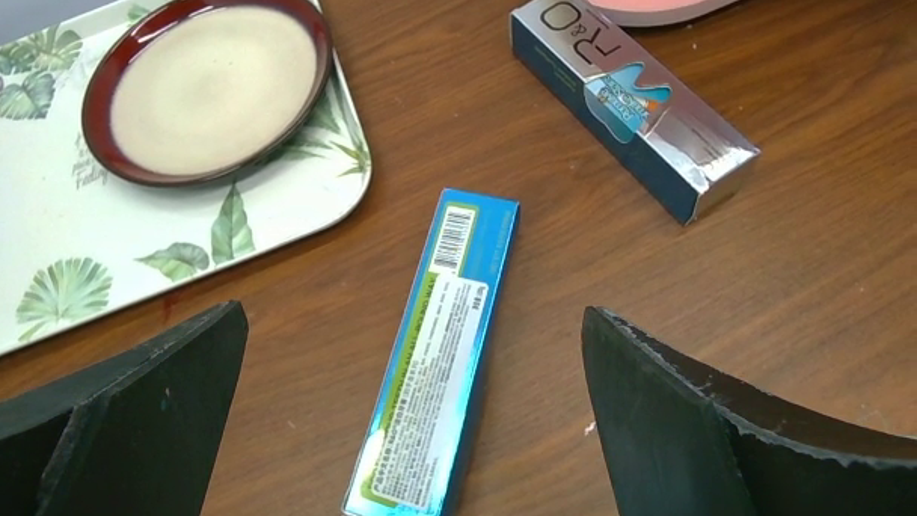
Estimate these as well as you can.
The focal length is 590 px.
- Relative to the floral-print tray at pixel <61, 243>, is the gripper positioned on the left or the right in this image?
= right
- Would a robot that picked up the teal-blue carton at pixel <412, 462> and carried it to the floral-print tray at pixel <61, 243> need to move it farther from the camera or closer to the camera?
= farther
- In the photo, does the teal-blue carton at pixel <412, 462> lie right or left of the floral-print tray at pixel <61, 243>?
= right
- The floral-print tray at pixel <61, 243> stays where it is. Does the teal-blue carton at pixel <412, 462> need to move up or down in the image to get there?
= up
